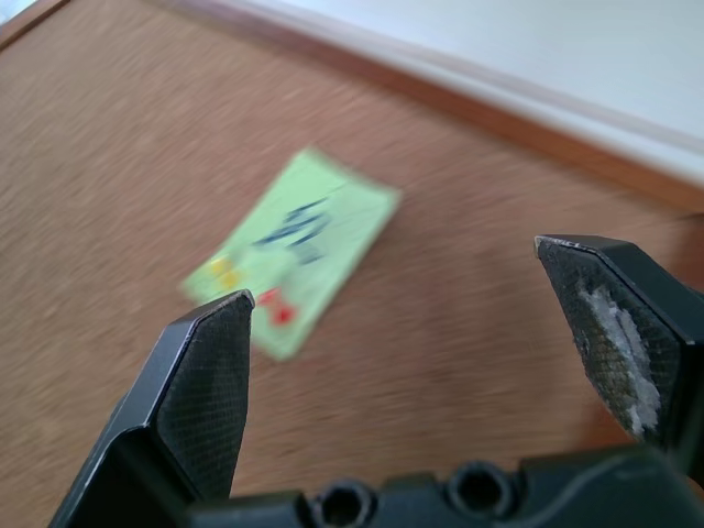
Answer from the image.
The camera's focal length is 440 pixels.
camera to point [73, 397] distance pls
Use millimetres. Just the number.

153

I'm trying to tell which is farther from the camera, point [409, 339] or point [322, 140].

point [322, 140]

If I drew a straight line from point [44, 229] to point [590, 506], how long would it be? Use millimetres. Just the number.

218

